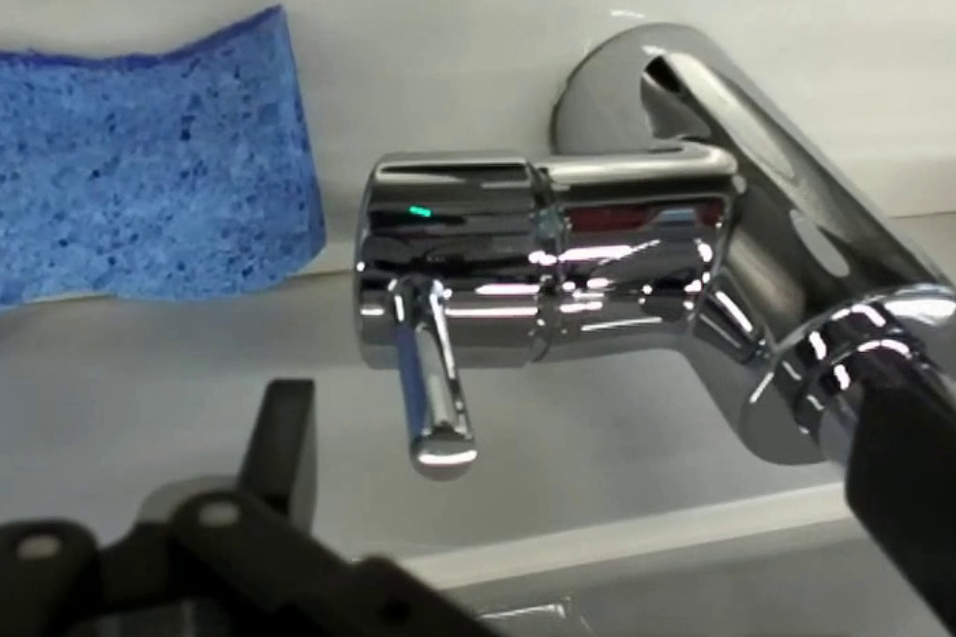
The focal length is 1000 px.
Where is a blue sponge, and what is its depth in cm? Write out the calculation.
Location: (71, 186)
Opposite edges: (30, 52), (85, 293)
Size in pixels = √((85 − 30)² + (293 − 52)²) = 247 px
Actual size ≈ 6.0 cm
Distance = focal length × actual size / size in pixels = 1000 × 6.0 / 247 = 24.3 cm
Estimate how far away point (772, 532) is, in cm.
24.4
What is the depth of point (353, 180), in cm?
27.4
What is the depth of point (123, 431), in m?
0.246
